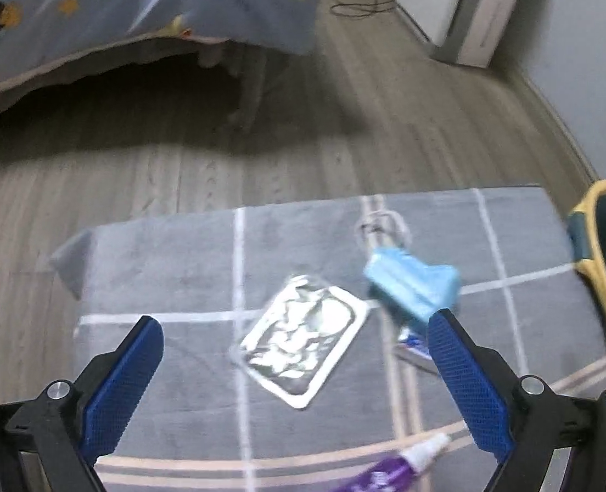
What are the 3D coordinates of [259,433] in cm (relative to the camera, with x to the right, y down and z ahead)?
(-3.0, 13.7, 21.7)

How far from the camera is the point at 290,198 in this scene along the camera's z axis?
590mm

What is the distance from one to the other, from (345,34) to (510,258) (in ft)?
2.943

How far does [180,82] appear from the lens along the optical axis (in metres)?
0.721

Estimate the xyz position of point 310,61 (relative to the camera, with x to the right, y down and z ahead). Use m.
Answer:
(0.021, -0.484, 0.796)

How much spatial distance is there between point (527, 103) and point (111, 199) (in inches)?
45.09

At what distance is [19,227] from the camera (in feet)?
1.660

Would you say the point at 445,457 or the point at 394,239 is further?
the point at 394,239

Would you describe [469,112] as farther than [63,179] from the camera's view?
Yes

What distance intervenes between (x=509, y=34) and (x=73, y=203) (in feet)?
4.300

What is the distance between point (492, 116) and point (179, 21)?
80.3 centimetres

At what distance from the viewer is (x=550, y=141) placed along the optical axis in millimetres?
751

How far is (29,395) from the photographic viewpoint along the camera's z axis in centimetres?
37.7

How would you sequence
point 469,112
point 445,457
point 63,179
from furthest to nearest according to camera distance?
point 469,112
point 63,179
point 445,457

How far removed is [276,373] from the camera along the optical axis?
0.239 meters

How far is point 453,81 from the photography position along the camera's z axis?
830mm

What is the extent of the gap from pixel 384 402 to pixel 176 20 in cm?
57.2

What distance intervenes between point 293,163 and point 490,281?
43.7 cm

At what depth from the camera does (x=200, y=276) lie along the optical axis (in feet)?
0.878

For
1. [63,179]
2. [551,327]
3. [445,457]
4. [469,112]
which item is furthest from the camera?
[469,112]

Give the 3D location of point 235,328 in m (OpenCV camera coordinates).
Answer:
(-0.051, 0.064, 0.252)

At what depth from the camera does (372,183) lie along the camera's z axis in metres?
0.619

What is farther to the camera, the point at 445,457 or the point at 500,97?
the point at 500,97
